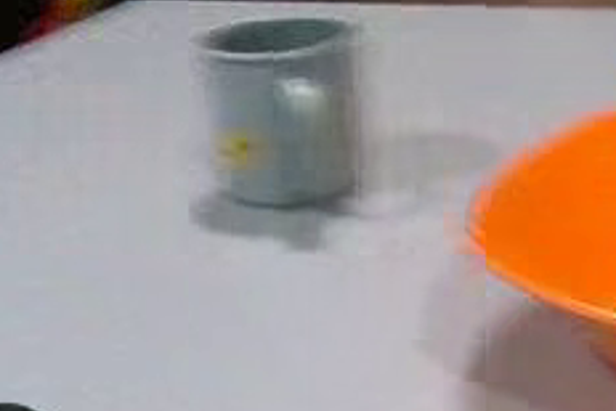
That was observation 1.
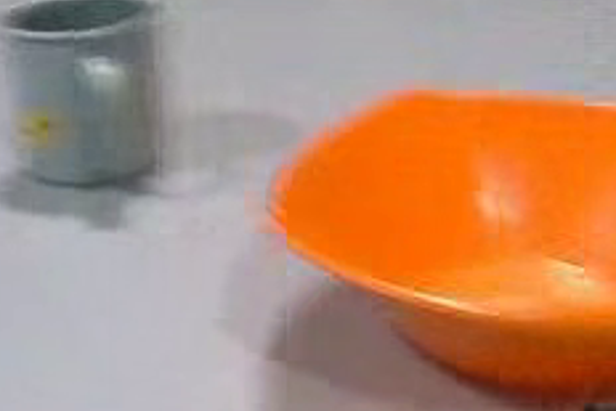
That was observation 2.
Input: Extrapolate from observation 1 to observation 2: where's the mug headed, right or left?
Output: left
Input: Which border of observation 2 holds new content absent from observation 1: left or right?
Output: right
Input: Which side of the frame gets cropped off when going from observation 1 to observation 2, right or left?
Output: left
